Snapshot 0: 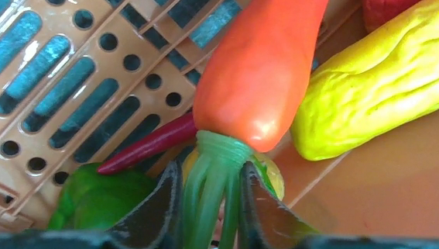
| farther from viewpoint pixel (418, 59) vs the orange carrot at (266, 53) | Pixel (418, 59). |
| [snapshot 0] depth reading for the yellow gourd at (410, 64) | 152 millimeters. |
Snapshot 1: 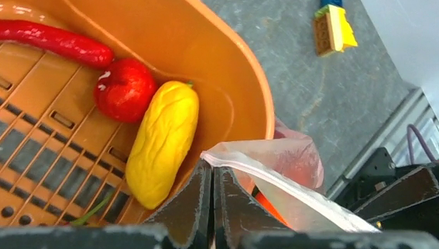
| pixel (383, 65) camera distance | 648 millimeters. |
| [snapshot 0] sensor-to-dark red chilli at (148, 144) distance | 176 millimeters. |
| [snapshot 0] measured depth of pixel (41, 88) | 171 millimeters. |
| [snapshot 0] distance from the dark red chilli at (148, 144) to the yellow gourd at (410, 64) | 132 millimeters. |
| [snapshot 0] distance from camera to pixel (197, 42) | 184 millimeters. |
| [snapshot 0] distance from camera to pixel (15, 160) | 179 millimeters. |
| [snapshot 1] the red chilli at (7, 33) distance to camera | 289 millimeters. |
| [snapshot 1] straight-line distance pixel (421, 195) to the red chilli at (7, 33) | 352 millimeters. |
